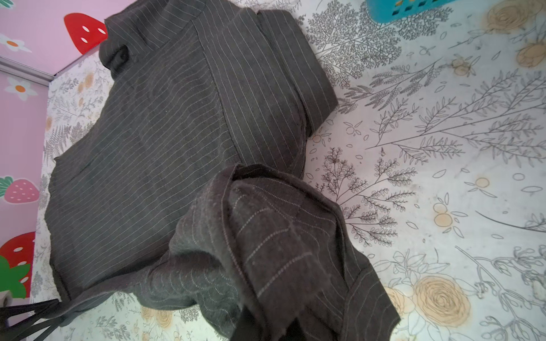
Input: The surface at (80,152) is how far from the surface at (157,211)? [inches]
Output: 11.8
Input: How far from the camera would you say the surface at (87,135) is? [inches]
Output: 17.6
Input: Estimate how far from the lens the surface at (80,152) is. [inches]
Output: 17.5
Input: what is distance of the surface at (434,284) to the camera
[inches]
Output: 6.7
